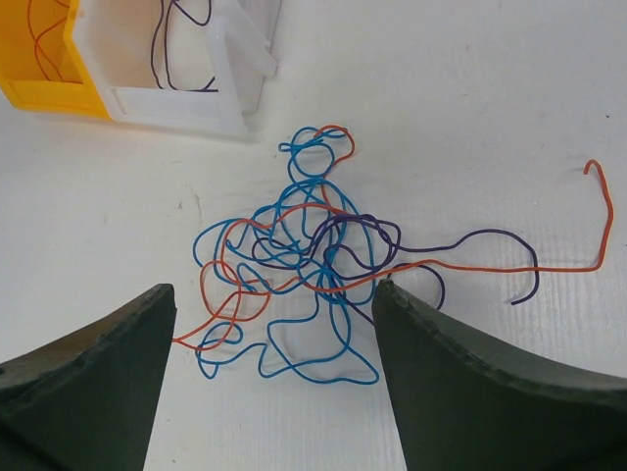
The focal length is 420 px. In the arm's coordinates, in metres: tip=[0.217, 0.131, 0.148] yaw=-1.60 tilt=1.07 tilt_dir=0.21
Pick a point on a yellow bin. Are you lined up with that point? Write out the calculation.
Yellow bin: at (21, 28)
Spot straight below the gripper: (360, 293)
Offset right in the image ≈ -0.275 m
Offset up in the image ≈ 0.229 m
Image right, in the arm's axes = (cos(yaw), sin(yaw)) = (cos(-1.60), sin(-1.60)) = (-0.029, -1.000)
Image up, in the arm's axes = (-sin(yaw), cos(yaw)) = (1.000, -0.029)
Move = offset right × image right + offset up × image up = -0.275 × (-0.029, -1.000) + 0.229 × (1.000, -0.029) = (0.237, 0.268) m
New position = tip + move = (0.217, 0.131) + (0.237, 0.268) = (0.454, 0.399) m
Length of the move = √(0.237² + 0.268²) = 0.358 m
Lined up (within 0.02 m)? 0.358 ≥ 0.02, so no
